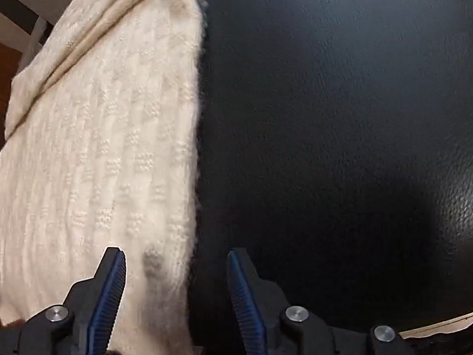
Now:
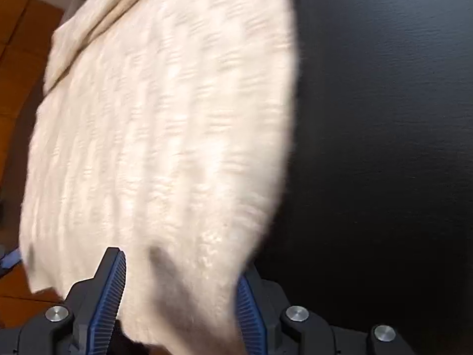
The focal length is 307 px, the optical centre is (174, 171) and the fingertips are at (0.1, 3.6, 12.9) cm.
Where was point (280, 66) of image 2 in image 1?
[186, 115]
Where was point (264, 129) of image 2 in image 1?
[176, 165]
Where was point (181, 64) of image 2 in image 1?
[116, 115]
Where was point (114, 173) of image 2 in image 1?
[67, 209]
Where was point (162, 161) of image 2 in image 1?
[104, 197]
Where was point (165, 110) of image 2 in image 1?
[105, 154]
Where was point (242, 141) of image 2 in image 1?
[161, 176]
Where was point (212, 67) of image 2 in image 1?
[139, 117]
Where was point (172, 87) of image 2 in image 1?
[110, 136]
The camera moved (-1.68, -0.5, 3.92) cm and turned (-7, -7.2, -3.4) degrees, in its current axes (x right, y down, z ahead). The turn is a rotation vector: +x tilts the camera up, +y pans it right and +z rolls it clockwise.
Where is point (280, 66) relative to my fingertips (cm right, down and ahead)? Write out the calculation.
In image 1: (186, 115)
Lens distortion: too large to triangulate
Estimated depth: about 12.4 cm
Right of the camera: about 4.7 cm
Down from the camera: about -4.6 cm
Offset = (right, down, depth) - fingertips = (4.7, -4.6, 12.4) - (0.1, 3.6, 12.9) = (4.6, -8.2, -0.5) cm
Between the fingers? no
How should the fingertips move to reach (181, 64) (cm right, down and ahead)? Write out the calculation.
In image 1: (116, 115)
Lens distortion: too large to triangulate
Estimated depth: about 18.3 cm
Right of the camera: about 0.4 cm
Down from the camera: about -6.6 cm
Offset = (right, down, depth) - fingertips = (0.4, -6.6, 18.3) - (0.1, 3.6, 12.9) = (0.3, -10.2, 5.4) cm
Between the fingers? no
